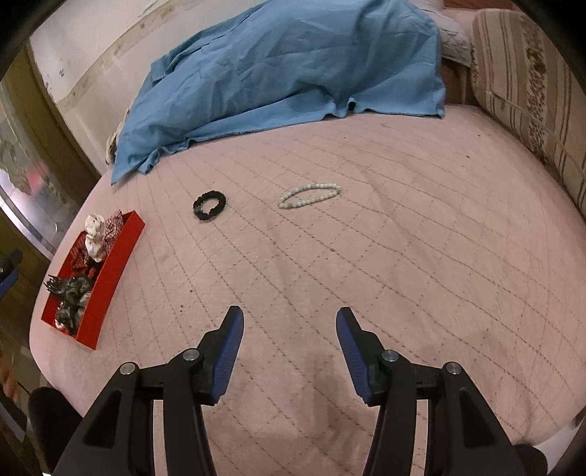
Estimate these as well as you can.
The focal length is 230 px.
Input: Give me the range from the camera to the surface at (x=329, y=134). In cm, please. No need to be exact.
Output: about 36 cm
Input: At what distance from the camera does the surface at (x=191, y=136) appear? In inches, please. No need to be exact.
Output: about 20 in
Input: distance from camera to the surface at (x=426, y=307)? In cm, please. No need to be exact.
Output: about 16 cm
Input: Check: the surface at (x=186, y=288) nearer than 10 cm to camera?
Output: no
